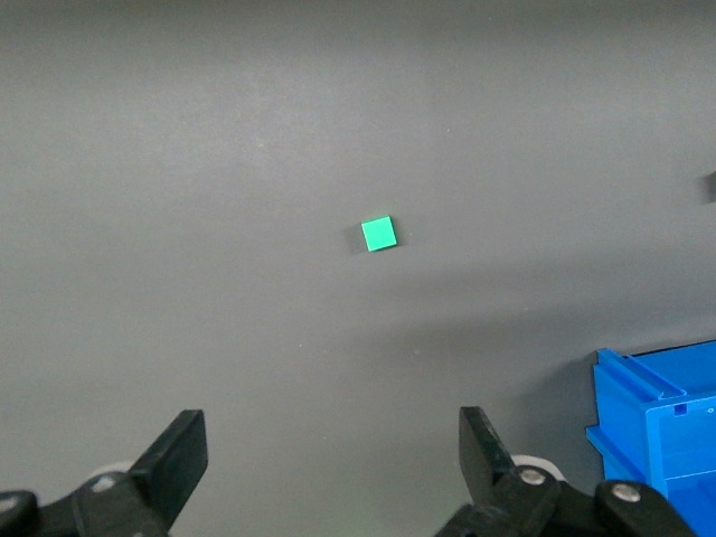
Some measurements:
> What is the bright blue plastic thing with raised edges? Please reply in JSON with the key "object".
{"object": "bin"}
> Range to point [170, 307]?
Approximately 58.2cm.
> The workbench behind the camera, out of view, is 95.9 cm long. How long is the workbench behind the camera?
The workbench is 95.9 cm long.
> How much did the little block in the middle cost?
I can't tell its price from a photo.
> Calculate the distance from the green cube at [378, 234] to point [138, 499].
Approximately 46.9cm.
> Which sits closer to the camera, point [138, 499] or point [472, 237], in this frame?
Point [138, 499].
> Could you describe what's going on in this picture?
A small green block sits on a plain grey surface, with part of a blue plastic bin at the lower right. Two black gripper fingers reach in from the bottom edge of the view.
